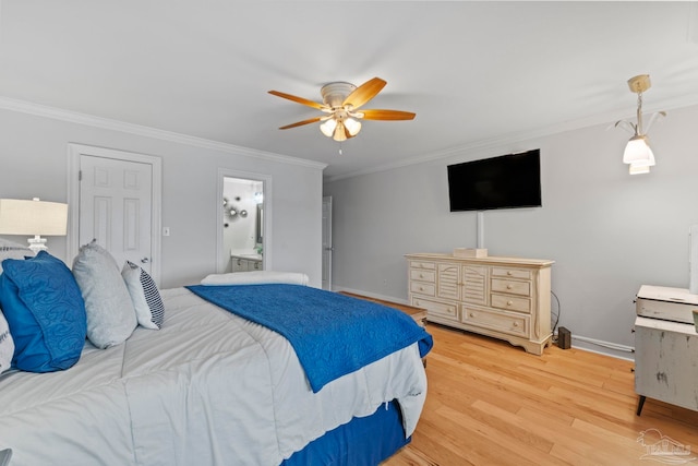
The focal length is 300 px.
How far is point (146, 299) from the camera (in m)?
1.56
